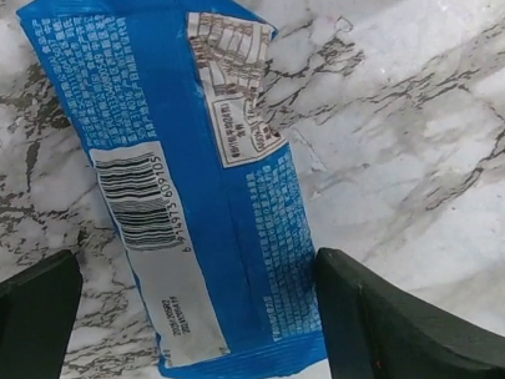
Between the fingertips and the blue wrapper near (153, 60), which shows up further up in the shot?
the blue wrapper near (153, 60)
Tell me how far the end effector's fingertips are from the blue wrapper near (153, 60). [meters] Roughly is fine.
0.06 metres
